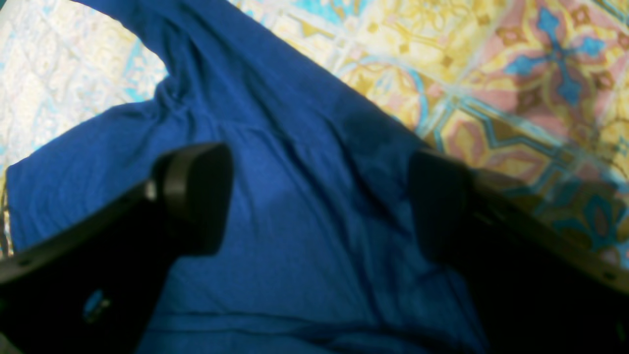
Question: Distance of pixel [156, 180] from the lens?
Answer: The depth is 7 centimetres.

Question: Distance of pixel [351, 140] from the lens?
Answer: The depth is 22 centimetres.

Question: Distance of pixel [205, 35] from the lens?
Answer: The depth is 29 centimetres.

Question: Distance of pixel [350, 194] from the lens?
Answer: The depth is 22 centimetres.

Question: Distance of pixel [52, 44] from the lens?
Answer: The depth is 46 centimetres.

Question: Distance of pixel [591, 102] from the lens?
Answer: The depth is 16 centimetres.

